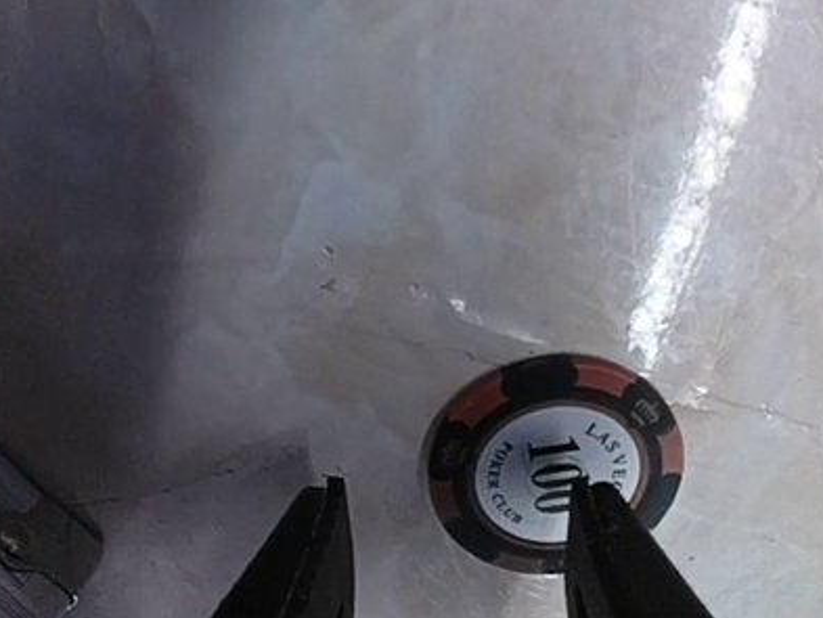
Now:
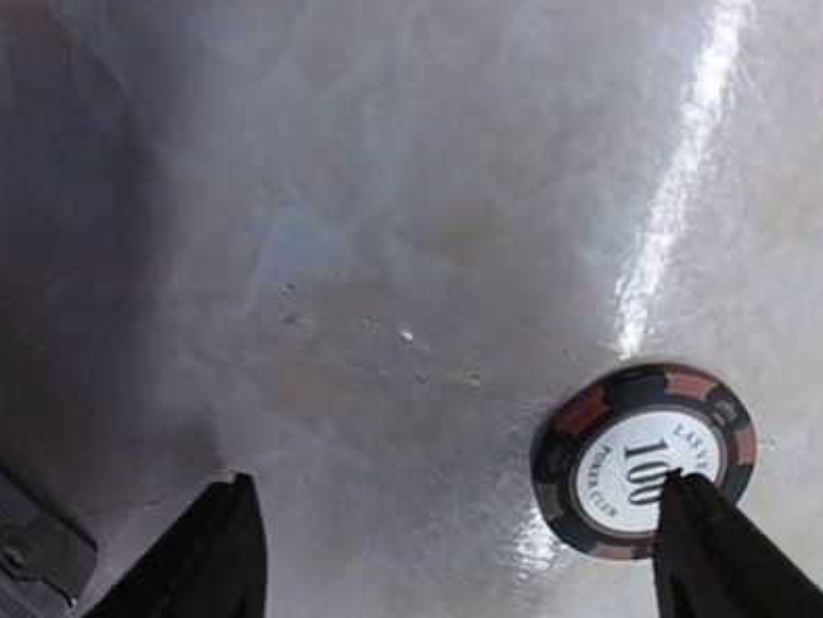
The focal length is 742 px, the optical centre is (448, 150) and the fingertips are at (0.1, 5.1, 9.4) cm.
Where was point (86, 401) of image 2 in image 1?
[97, 376]
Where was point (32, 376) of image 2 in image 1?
[38, 348]
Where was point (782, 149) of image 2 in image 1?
out of view
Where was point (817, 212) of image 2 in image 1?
out of view
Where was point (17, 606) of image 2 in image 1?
[13, 602]
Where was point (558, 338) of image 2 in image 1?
[621, 310]
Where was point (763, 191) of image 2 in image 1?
out of view
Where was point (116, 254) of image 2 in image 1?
[136, 212]
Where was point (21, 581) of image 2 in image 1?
[18, 573]
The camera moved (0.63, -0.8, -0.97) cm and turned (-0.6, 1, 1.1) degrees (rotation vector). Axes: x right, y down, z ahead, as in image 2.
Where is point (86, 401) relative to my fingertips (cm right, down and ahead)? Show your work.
Same point in image 1: (97, 376)
Lens distortion: too large to triangulate
Estimated depth ≈ 11.6 cm
Right of the camera ≈ -6.4 cm
Down from the camera ≈ 4.5 cm
Offset = (right, down, depth) - fingertips = (-6.4, 4.5, 11.6) - (0.1, 5.1, 9.4) = (-6.5, -0.6, 2.2) cm
Between the fingers? no
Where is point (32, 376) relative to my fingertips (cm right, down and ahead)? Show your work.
Same point in image 1: (38, 348)
Lens distortion: too large to triangulate
Estimated depth ≈ 11.5 cm
Right of the camera ≈ -7.5 cm
Down from the camera ≈ 4.1 cm
Offset = (right, down, depth) - fingertips = (-7.5, 4.1, 11.5) - (0.1, 5.1, 9.4) = (-7.6, -1.0, 2.1) cm
Between the fingers? no
